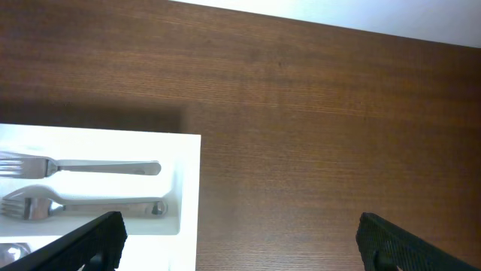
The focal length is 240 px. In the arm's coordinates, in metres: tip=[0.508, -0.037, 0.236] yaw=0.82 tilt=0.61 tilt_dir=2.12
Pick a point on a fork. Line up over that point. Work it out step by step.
Fork: at (25, 168)
Where the gripper would land: (206, 187)
Error right in the image ≈ -0.220 m
Error up in the image ≈ 0.025 m
Image right, in the arm's axes = (cos(yaw), sin(yaw)) = (cos(0.82), sin(0.82)) = (0.682, 0.731)
Image up, in the arm's axes = (-sin(yaw), cos(yaw)) = (-0.731, 0.682)
Move = error right × image right + error up × image up = -0.220 × (0.682, 0.731) + 0.025 × (-0.731, 0.682) = (-0.168, -0.144) m
Goal = tip + move = (0.508, -0.037) + (-0.168, -0.144) = (0.340, -0.181) m
Length of the move = √((-0.168)² + (-0.144)²) = 0.221 m
Lined up before the move (within 0.02 m)? 0.221 ≥ 0.02, so no
